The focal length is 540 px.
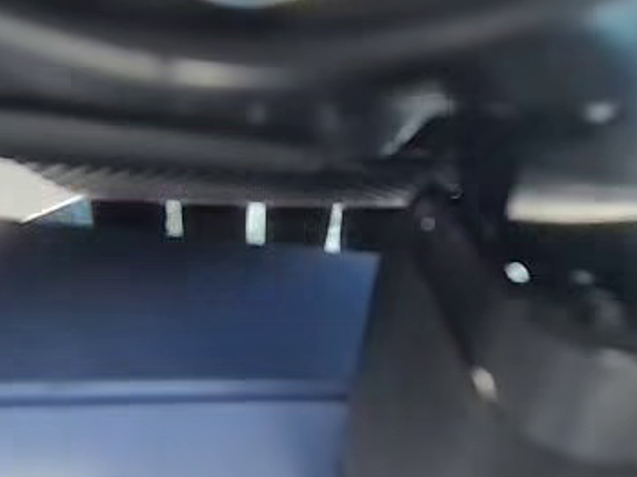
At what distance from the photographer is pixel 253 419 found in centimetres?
6.8

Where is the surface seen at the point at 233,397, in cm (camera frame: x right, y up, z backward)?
(-1.1, -2.0, -6.6)

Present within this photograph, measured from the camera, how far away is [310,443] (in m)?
0.072

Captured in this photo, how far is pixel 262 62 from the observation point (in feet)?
0.166

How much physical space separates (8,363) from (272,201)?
0.038 meters

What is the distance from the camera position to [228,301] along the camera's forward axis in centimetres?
8.0

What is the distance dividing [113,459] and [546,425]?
0.165 ft

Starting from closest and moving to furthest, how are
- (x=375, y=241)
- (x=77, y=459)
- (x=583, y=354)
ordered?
1. (x=583, y=354)
2. (x=77, y=459)
3. (x=375, y=241)

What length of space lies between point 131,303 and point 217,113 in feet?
0.114

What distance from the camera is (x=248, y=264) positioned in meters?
0.090

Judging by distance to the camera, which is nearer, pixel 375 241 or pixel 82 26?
pixel 82 26

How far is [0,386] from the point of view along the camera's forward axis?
0.057 m

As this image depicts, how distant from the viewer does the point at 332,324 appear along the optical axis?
0.081m

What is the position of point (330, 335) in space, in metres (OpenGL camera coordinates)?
(0.002, -0.015, -0.078)

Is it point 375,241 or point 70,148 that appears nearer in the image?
point 70,148

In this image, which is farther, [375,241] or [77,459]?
[375,241]

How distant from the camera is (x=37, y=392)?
58 mm

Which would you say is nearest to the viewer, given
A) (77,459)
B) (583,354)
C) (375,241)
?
(583,354)

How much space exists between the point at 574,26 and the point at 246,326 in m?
0.051

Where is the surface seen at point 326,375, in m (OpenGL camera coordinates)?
(0.001, -0.019, -0.072)

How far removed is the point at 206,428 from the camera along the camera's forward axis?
0.066 meters
